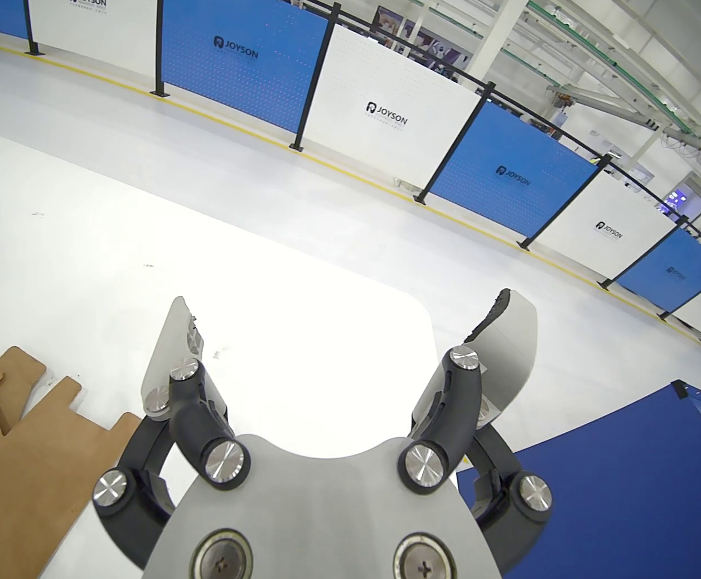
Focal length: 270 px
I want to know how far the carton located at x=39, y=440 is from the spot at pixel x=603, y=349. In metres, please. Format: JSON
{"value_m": 3.35}

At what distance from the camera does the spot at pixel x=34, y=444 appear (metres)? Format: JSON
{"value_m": 0.18}

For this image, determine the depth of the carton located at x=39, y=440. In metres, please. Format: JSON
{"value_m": 0.19}

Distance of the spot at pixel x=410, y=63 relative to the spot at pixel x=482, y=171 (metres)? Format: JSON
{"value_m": 1.20}

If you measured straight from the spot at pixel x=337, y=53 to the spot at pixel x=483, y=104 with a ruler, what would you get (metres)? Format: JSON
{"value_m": 1.35}

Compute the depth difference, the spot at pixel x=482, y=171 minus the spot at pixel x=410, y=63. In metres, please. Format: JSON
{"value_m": 0.55}

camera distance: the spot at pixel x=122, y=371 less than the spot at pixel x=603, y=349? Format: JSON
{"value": true}

